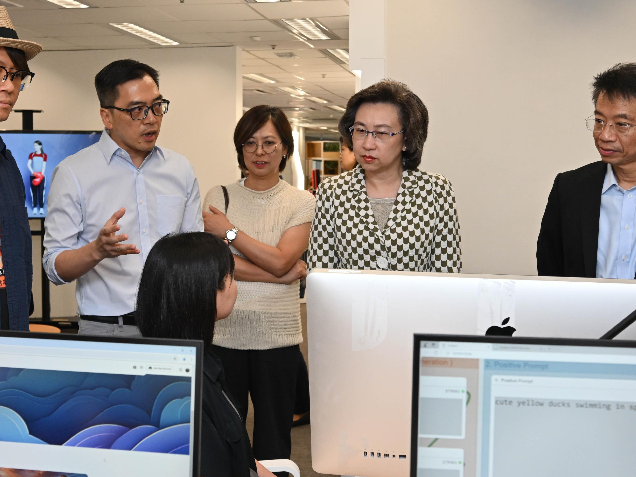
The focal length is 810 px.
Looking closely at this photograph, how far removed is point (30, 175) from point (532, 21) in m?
4.71

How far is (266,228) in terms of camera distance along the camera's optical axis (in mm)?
3433

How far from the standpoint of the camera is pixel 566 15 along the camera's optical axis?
5.15 m

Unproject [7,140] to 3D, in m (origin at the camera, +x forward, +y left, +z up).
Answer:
(7.57, 2.94, 0.93)

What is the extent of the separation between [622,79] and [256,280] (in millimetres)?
1516

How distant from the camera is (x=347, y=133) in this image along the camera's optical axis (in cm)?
284

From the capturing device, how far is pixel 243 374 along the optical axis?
3289 mm

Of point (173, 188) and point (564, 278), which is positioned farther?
point (173, 188)

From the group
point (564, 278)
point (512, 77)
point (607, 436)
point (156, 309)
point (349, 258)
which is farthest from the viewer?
point (512, 77)

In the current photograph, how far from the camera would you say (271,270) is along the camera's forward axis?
327 centimetres

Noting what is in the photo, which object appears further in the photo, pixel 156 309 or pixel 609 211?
pixel 609 211

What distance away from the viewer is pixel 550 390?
3.27 ft

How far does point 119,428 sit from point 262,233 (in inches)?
97.1

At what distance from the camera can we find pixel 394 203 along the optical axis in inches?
104

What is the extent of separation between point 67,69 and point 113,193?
801 cm

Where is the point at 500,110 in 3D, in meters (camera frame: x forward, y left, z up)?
(5.21, -1.13, 0.79)

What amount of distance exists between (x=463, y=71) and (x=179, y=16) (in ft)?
13.2

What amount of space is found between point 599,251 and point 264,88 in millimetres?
12947

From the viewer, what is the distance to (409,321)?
136 cm

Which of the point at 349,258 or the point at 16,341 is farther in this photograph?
the point at 349,258

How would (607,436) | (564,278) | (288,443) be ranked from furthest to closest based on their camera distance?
(288,443) > (564,278) > (607,436)

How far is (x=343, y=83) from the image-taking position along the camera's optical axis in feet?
48.5

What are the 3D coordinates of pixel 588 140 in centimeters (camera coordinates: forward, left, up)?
(514, -165, 59)
